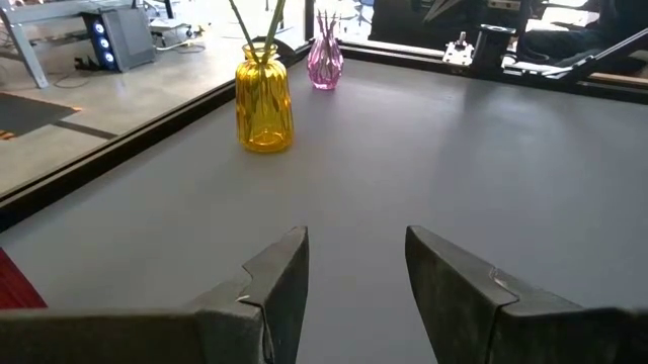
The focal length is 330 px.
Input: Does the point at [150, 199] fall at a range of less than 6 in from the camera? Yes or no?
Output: no
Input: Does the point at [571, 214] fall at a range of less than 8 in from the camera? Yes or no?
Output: no
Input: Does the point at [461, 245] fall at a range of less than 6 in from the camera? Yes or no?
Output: no
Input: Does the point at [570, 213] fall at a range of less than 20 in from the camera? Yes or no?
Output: yes
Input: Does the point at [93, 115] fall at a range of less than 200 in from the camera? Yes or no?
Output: yes
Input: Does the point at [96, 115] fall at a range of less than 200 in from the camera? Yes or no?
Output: yes
